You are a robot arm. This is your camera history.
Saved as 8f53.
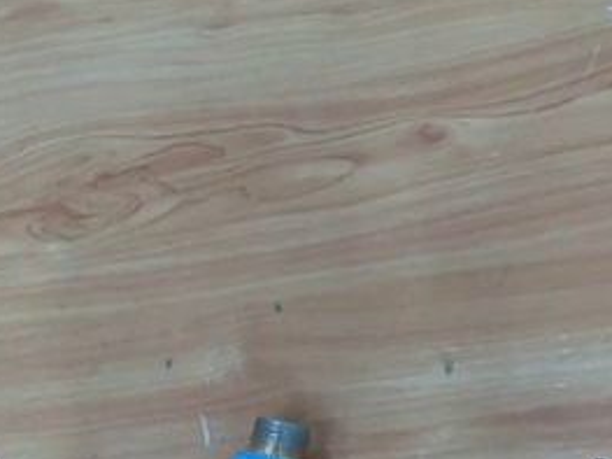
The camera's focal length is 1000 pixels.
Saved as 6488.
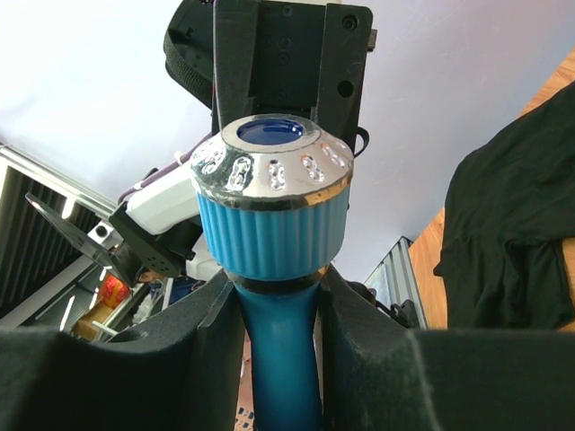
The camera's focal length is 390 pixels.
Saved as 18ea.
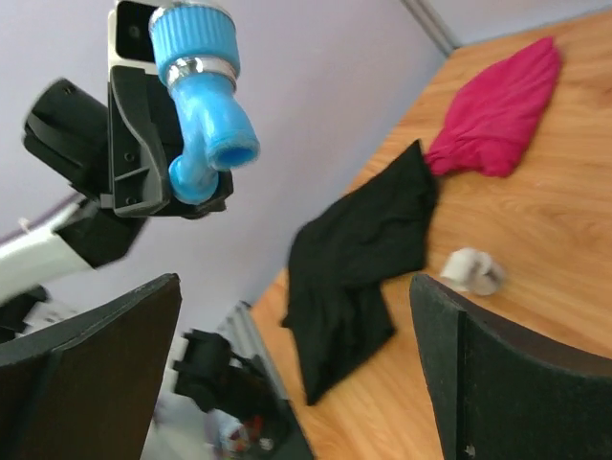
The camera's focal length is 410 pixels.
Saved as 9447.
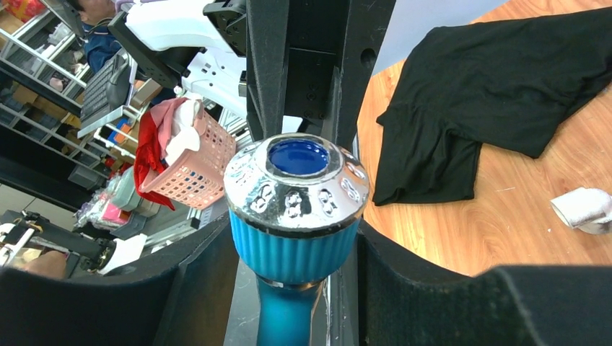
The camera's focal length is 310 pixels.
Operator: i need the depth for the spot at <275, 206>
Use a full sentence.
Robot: In this image, the depth of the spot at <275, 206> is roughly 7.3 centimetres.
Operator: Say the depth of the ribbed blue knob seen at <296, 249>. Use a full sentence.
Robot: The ribbed blue knob seen at <296, 249> sits 7.4 centimetres from the camera.
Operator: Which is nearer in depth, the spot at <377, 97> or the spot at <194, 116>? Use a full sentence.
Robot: Of the spot at <377, 97> and the spot at <194, 116>, the camera is closer to the spot at <377, 97>.
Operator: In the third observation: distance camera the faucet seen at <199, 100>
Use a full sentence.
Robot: The faucet seen at <199, 100> appears at a camera distance of 16.4 centimetres.
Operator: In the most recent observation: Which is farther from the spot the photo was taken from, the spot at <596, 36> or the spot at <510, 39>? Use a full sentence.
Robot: In terms of distance to the camera, between the spot at <596, 36> and the spot at <510, 39> the larger belongs to the spot at <510, 39>.
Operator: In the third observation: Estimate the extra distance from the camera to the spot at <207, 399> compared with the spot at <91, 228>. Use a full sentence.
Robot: Relative to the spot at <91, 228>, the spot at <207, 399> is further back by 15.4 centimetres.
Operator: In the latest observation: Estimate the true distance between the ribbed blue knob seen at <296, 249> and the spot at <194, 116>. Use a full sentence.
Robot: Measured in 3D, the distance from the ribbed blue knob seen at <296, 249> to the spot at <194, 116> is 82.4 centimetres.
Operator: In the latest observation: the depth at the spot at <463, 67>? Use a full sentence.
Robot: Measured from the camera, the spot at <463, 67> is 53.5 centimetres away.
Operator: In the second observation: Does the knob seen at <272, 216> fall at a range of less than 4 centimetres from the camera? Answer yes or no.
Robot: No
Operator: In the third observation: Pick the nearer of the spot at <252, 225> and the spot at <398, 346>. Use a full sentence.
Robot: When the spot at <252, 225> and the spot at <398, 346> are compared by distance to the camera, the closer is the spot at <398, 346>.
